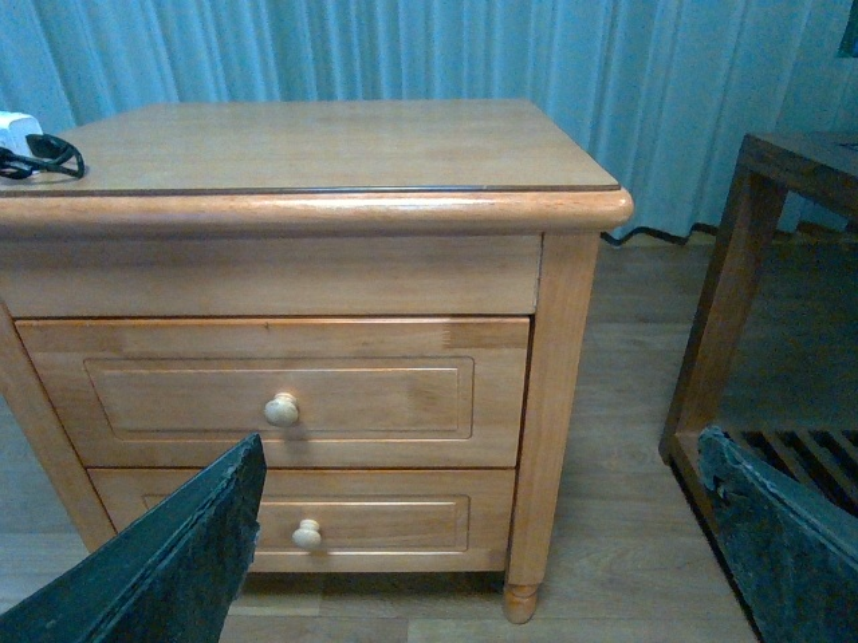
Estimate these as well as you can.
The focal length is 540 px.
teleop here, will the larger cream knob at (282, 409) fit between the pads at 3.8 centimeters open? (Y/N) Y.
